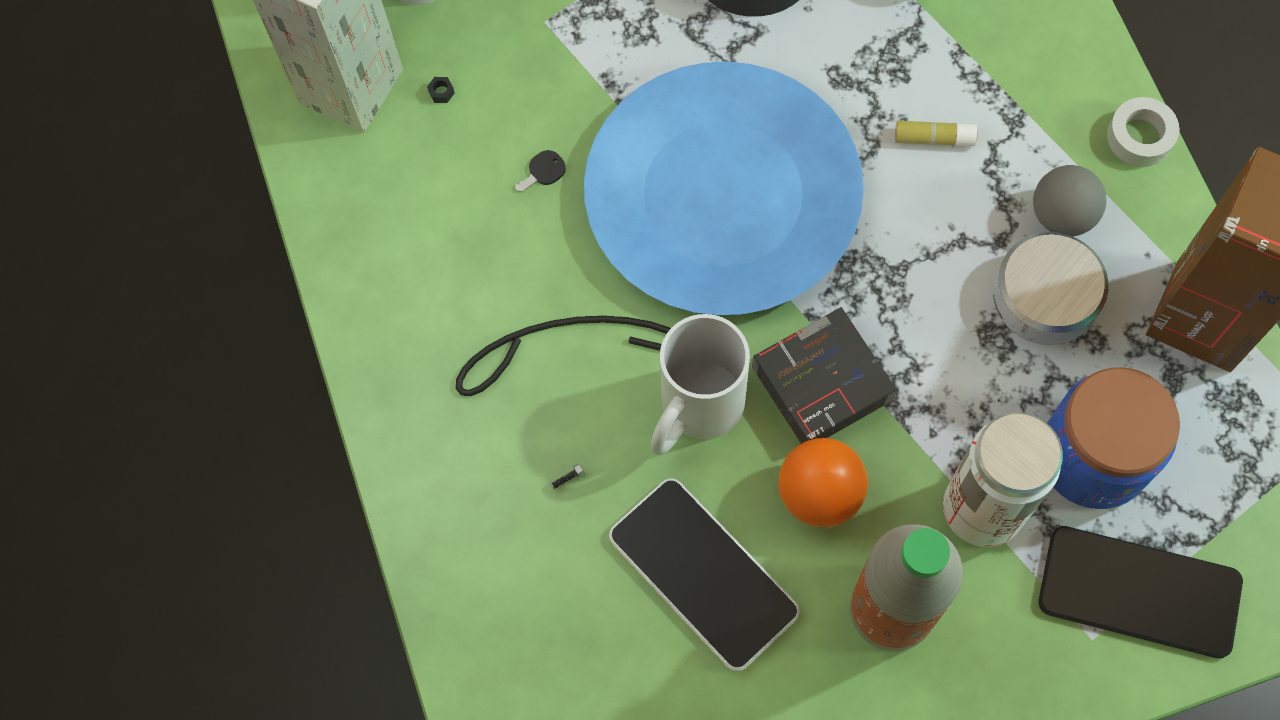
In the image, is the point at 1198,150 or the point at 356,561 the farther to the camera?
the point at 1198,150

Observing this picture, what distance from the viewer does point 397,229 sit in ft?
4.534

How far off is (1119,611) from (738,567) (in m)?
0.284

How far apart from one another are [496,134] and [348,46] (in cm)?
15.6

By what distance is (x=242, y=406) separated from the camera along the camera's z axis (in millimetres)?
2036

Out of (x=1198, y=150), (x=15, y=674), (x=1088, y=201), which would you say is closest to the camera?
(x=1088, y=201)

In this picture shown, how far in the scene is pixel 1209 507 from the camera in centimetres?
128.7

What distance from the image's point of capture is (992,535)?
1.241m

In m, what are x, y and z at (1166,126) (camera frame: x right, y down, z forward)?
(0.428, -0.190, 1.375)

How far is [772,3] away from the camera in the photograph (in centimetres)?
142.4

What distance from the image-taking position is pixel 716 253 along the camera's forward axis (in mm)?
1363

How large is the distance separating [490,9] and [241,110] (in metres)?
0.818

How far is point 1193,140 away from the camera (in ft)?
6.966

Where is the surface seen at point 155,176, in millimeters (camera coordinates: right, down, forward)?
(-614, -232, 2143)

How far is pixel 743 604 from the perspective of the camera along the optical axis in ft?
4.143

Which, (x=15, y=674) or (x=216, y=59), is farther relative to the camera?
(x=216, y=59)

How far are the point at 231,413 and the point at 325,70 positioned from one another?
803 millimetres

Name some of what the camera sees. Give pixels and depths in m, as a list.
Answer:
- phone (1141, 592): 1.258 m
- can (1050, 288): 1.313 m
